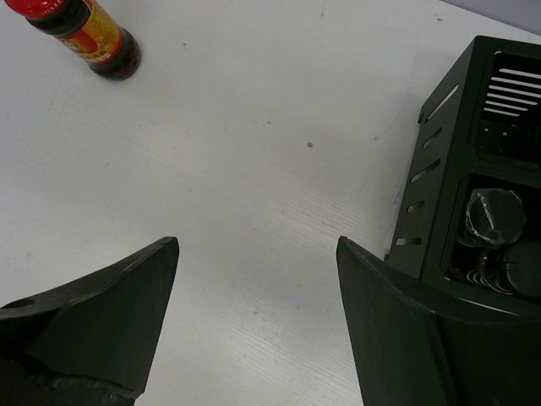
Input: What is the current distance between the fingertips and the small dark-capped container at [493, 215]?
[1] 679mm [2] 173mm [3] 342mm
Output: 2
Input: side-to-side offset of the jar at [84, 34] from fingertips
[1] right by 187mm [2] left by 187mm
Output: 2
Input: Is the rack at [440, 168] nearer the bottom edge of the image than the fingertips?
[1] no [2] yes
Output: 1
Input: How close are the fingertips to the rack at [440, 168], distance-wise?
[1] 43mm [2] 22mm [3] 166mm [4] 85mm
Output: 3
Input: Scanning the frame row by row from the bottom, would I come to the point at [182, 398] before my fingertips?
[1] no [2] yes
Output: 2
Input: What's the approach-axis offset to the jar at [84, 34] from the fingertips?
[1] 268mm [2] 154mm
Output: 1
